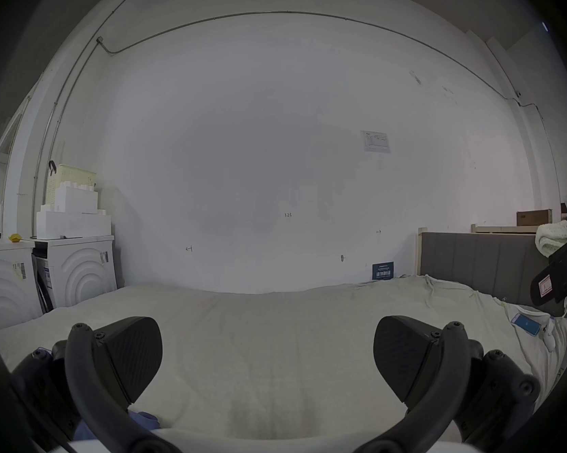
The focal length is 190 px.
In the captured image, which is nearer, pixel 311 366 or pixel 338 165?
pixel 311 366

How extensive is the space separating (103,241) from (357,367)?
1.506 m

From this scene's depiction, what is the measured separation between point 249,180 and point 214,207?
281 mm

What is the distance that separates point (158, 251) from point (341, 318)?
118.9cm

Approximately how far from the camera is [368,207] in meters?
1.207

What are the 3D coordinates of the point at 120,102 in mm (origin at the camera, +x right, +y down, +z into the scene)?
(-1500, -1174, 1106)

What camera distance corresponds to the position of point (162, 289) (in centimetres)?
100.7

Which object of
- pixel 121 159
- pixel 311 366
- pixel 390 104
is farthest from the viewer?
pixel 390 104

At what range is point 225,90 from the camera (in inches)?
45.55

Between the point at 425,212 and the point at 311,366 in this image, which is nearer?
the point at 311,366

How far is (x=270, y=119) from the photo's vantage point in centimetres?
117.5

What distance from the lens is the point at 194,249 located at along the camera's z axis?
1.145 metres

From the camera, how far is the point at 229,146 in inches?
45.69

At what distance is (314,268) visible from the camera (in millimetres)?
1180

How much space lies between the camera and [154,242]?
113.2 cm

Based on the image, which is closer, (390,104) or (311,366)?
(311,366)

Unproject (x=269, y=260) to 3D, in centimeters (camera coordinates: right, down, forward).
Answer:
(-8.3, 21.2, 116.6)

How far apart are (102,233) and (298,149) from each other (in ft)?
4.847

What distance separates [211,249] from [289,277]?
1.698 ft

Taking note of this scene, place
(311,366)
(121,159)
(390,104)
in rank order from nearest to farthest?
(311,366), (121,159), (390,104)

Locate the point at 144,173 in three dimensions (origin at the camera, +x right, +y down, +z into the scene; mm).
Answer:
(-1012, -393, 1129)

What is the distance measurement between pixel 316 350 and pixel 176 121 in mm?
1587

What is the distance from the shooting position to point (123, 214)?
111.9 cm
